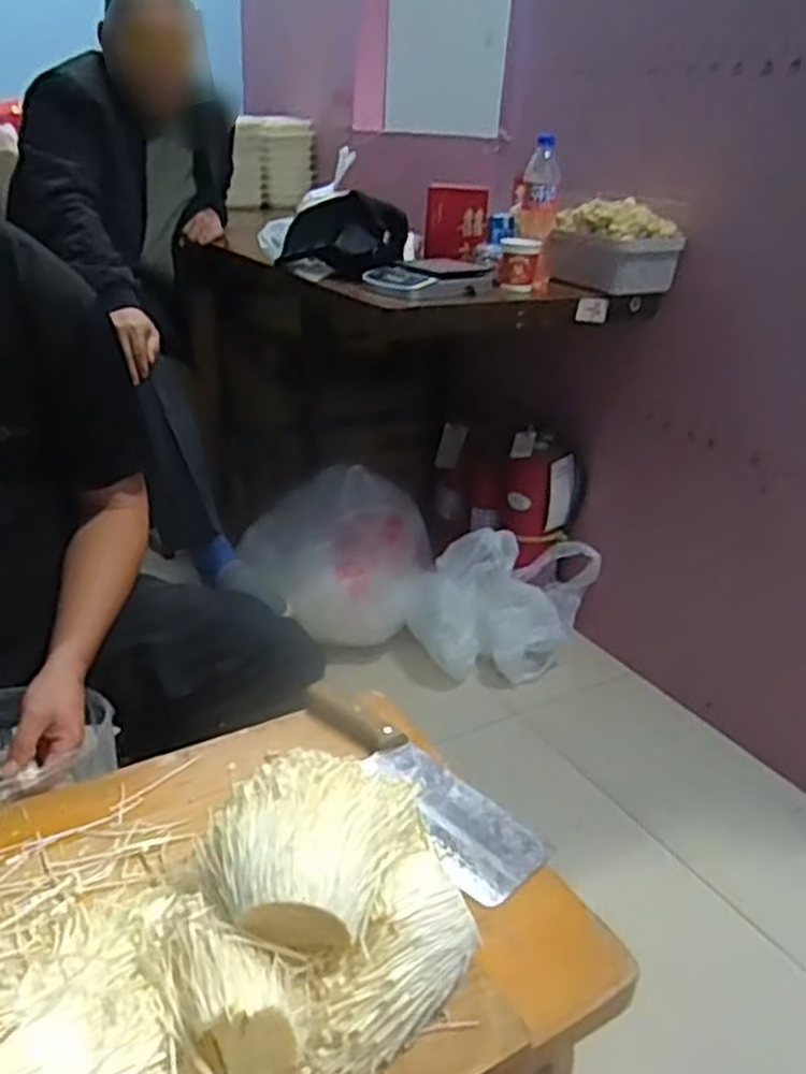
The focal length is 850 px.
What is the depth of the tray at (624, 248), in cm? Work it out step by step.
Endpoints: (546, 245), (685, 245)
Physical span ≈ 25.4 cm
Apparent span = 685 − 546 = 139 px
Depth = focal length × physical span ÷ apparent span = 850 × 25.4 ÷ 139 = 155.3 cm
